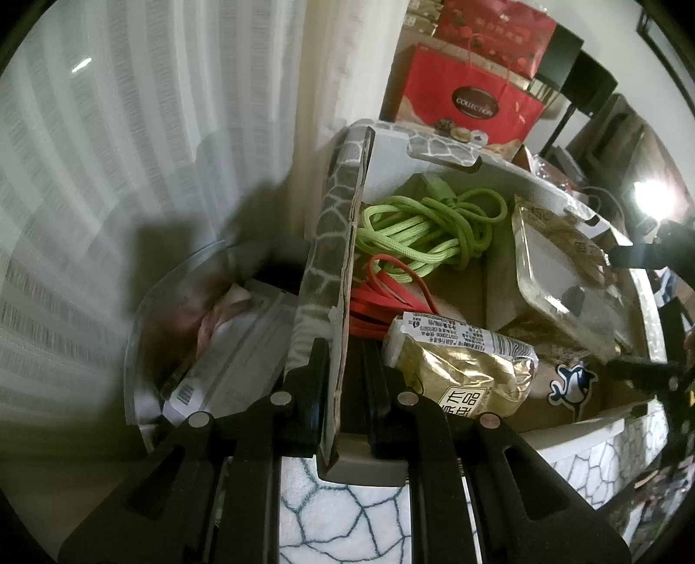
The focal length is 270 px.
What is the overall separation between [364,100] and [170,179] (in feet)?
0.873

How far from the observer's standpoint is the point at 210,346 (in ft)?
1.296

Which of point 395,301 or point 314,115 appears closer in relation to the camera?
point 395,301

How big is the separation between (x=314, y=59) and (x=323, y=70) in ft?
0.055

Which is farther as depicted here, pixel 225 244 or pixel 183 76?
pixel 225 244

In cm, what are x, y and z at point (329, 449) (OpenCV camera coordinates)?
(-0.5, 5.1, 6.9)

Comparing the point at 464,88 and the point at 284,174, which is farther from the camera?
the point at 464,88

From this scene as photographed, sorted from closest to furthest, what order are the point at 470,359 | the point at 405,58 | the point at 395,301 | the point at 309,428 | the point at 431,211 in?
the point at 309,428 → the point at 470,359 → the point at 395,301 → the point at 431,211 → the point at 405,58

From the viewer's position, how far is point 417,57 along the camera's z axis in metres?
0.383

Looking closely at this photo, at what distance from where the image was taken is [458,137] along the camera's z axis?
1.776 ft

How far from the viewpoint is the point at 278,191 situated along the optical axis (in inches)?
14.42

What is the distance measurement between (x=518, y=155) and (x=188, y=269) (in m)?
0.839

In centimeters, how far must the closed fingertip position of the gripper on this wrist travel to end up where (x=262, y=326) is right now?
33.6

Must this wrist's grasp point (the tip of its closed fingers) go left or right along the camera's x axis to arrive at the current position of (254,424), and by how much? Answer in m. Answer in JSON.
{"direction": "left", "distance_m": 0.026}

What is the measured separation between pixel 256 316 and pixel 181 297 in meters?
0.136

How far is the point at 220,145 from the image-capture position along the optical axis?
0.260m

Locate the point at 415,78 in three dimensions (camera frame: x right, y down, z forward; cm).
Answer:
(14.4, -42.0, 43.0)

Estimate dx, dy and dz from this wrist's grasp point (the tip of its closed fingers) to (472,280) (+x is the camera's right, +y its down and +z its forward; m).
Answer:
(0.088, -0.035, 0.043)

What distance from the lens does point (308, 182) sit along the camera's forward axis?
363 millimetres

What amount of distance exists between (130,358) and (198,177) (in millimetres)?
233

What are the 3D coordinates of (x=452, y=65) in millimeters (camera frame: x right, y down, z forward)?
(215, -434, 381)

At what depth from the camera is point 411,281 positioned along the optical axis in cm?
14.6

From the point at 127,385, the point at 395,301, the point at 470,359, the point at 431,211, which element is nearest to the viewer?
the point at 470,359

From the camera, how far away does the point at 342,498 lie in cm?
10.7

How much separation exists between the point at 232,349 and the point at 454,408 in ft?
1.243

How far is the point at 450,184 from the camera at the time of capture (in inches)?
6.69

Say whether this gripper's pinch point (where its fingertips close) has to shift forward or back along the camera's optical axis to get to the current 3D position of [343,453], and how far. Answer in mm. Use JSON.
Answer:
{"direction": "back", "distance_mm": 63}
